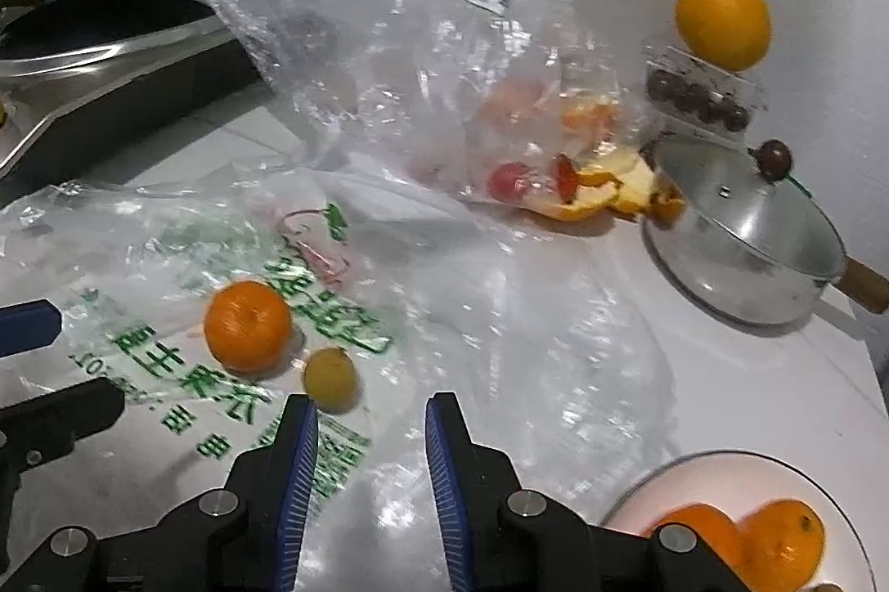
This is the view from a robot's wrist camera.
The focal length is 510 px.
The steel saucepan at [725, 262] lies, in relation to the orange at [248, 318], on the right side of it in the image.
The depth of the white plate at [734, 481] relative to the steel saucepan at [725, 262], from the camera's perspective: closer.
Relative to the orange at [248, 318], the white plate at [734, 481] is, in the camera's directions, 0.209 metres to the right, 0.070 metres down and 0.049 metres back.
